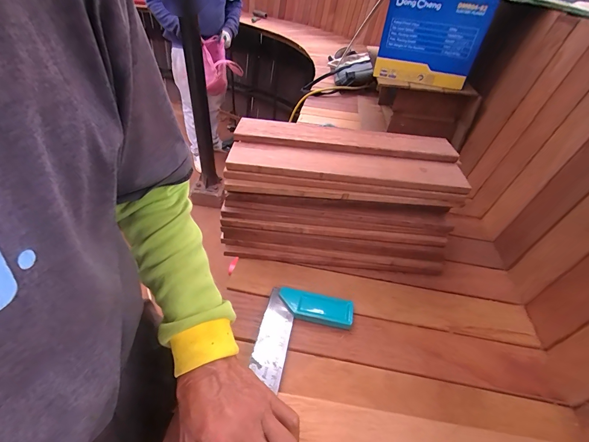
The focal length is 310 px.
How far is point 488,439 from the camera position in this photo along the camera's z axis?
11.97 inches

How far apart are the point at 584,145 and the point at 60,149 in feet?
1.99

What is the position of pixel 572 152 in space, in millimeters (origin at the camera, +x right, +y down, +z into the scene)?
(419, -104, 467)

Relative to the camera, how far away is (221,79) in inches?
69.84

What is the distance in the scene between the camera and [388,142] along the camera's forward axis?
1.563 ft

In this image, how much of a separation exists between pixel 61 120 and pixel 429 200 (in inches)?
16.34

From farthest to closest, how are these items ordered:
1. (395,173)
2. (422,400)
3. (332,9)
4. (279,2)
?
(279,2) > (332,9) > (395,173) > (422,400)

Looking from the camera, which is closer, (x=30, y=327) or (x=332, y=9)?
(x=30, y=327)

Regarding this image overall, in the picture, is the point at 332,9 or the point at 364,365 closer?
the point at 364,365

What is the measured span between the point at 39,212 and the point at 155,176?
150 millimetres

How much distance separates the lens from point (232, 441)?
234 mm

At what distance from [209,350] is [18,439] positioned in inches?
5.22

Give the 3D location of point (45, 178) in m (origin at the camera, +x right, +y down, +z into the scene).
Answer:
(-0.126, -0.022, 0.157)

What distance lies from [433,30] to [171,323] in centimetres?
71.5

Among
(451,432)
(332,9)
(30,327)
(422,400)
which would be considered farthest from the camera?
(332,9)

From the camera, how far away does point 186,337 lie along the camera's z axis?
0.28m

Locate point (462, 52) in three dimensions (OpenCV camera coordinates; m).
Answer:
(0.354, -0.355, 0.655)

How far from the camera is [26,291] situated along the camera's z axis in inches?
6.40

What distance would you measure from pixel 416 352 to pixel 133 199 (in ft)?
1.21

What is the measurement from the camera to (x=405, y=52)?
2.260 ft

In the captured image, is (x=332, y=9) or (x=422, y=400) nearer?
(x=422, y=400)

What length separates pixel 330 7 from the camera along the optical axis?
180.6 centimetres

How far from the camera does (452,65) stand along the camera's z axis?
2.254 ft
